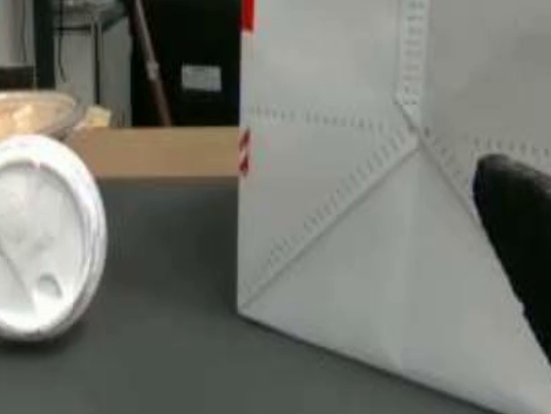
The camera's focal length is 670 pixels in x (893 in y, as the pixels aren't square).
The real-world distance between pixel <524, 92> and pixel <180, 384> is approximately nineteen centimetres.
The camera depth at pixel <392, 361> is thirty-six centimetres.
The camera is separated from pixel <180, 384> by thirty-four centimetres.
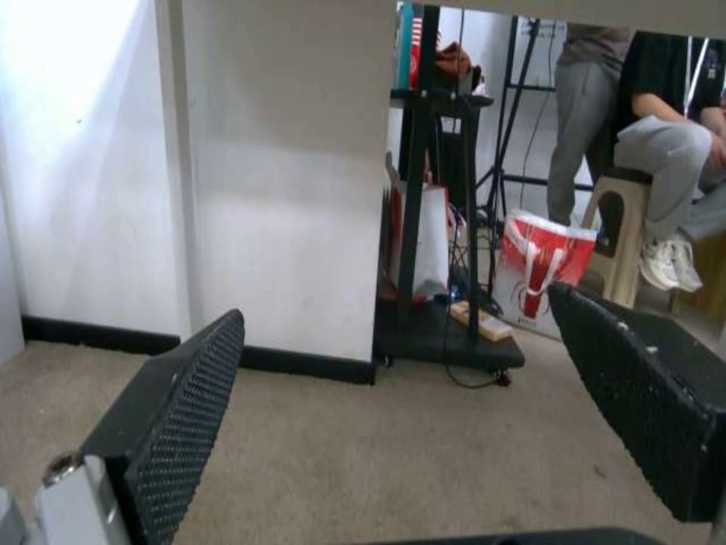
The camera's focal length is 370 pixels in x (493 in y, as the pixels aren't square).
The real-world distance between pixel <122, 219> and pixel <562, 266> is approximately one hundred thirty-two centimetres.
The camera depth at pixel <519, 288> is one hundred thirty-three centimetres.
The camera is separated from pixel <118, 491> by six centimetres.
